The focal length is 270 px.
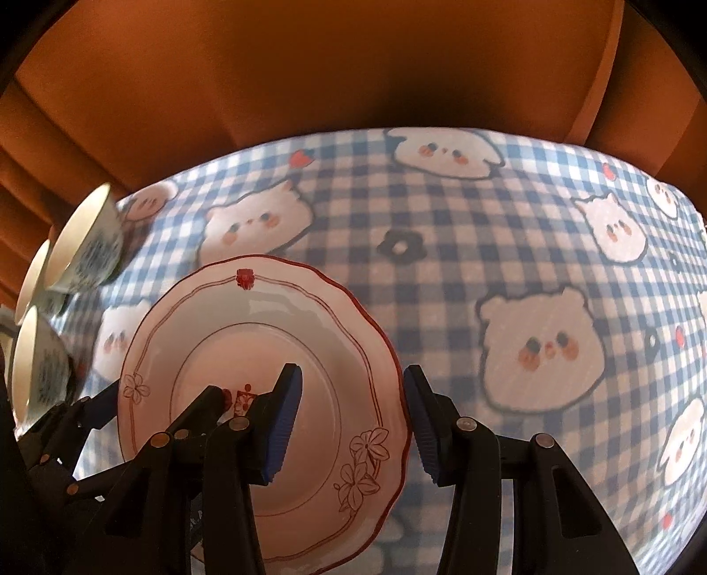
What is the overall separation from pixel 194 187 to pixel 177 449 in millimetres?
270

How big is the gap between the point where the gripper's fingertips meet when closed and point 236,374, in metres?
0.067

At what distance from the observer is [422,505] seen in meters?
0.110

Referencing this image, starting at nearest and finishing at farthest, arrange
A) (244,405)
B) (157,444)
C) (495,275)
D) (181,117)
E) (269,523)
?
(157,444) → (269,523) → (244,405) → (495,275) → (181,117)

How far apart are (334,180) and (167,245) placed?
16.6 cm

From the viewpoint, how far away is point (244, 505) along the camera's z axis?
1.82 inches

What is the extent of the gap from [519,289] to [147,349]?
0.238 m

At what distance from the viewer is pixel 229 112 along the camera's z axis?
0.660 feet

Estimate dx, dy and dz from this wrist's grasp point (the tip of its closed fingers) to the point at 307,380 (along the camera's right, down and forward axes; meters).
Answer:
(-0.023, 0.002, 0.002)

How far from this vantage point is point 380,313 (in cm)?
15.7

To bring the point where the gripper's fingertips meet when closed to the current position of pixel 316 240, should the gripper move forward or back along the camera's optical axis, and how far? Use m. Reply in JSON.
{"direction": "forward", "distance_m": 0.055}

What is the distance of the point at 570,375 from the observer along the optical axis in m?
0.123

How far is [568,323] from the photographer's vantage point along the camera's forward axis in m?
0.136

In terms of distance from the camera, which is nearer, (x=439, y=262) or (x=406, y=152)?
(x=439, y=262)

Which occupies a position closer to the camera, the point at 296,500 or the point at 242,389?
the point at 296,500

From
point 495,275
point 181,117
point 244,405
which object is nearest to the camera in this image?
point 244,405

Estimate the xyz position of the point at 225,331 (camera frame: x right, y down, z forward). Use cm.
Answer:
(-7.4, 1.6, 14.7)

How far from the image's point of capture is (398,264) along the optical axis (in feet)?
0.552

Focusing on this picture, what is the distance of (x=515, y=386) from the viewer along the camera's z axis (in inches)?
5.05

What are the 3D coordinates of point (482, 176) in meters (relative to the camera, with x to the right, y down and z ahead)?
(0.110, -0.106, 0.191)

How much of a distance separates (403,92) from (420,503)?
308 mm

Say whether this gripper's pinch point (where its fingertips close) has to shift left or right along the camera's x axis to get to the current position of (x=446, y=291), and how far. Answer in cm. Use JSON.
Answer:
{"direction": "right", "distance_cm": 5.6}

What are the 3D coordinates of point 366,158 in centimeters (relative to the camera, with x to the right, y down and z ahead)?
(1.3, -12.6, 21.3)

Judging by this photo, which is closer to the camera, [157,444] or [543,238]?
[157,444]

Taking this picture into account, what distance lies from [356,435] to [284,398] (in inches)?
1.55

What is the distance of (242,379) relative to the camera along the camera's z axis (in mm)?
139

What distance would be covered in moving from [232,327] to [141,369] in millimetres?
70
